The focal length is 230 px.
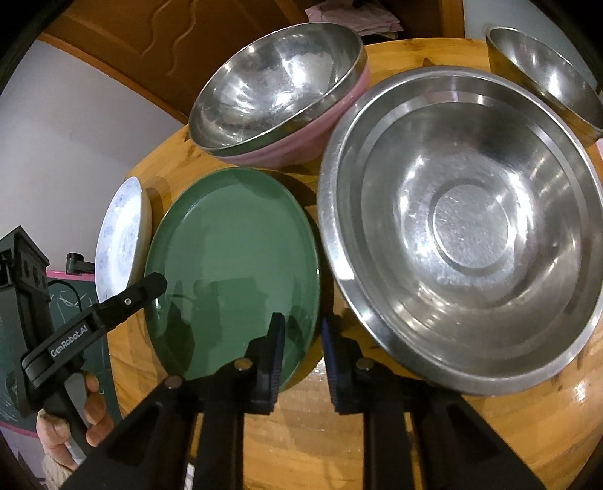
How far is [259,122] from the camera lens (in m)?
0.14

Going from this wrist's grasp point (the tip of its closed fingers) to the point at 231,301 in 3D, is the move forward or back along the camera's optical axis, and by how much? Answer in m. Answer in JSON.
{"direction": "forward", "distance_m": 0.028}

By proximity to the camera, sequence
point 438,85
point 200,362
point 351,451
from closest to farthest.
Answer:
point 438,85 < point 351,451 < point 200,362

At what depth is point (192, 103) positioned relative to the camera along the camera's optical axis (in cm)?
100.5

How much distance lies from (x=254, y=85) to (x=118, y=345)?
0.38 m

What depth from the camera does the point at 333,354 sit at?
8.4 cm

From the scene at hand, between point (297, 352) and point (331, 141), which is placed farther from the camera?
point (297, 352)

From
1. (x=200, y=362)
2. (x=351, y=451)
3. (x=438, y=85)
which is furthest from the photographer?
(x=200, y=362)

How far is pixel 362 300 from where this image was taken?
8.0 centimetres

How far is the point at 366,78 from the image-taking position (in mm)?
94

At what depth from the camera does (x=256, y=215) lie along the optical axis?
0.521 ft

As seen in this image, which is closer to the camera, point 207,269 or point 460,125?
point 460,125

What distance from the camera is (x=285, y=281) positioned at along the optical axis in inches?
5.55

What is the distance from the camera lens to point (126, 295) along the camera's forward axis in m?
0.13

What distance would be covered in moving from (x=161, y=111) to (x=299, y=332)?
1467 mm

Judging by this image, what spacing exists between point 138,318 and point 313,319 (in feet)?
0.78

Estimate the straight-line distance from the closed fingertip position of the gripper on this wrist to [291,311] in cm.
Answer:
1.0

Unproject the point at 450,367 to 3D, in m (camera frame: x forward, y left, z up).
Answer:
(0.061, -0.051, -0.037)

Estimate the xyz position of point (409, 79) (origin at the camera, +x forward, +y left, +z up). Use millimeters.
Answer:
(83, -56, 94)

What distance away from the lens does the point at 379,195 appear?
0.11m

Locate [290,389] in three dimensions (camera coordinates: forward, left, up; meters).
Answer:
(0.135, 0.007, -0.086)

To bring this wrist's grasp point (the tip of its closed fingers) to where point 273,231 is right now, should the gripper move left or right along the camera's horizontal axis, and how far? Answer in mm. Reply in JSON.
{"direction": "left", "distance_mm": 20}

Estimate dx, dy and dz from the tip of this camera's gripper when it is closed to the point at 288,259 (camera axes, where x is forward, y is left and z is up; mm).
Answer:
(13, 10, 37)

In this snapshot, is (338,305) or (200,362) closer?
(338,305)

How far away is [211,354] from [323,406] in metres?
0.09

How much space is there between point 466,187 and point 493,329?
79 millimetres

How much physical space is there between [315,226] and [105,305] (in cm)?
14.7
